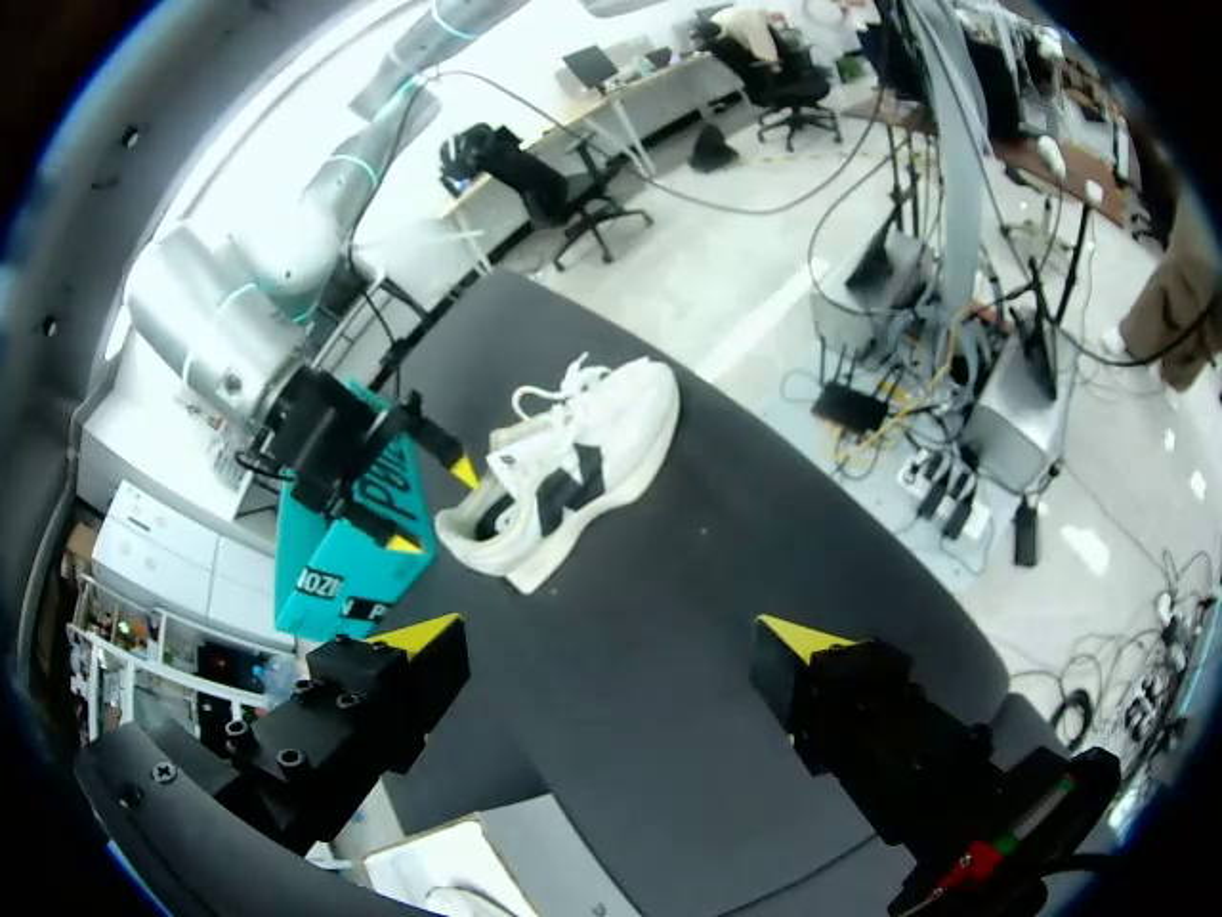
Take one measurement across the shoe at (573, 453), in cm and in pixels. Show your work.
Actual size ≈ 25.4 cm
Edges: (496, 575), (630, 364)
Size in the image = √((630 − 496)² + (575 − 364)²) = 250 px
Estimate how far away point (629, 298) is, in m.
1.839
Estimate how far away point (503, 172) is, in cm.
162.3
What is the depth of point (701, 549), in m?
0.350
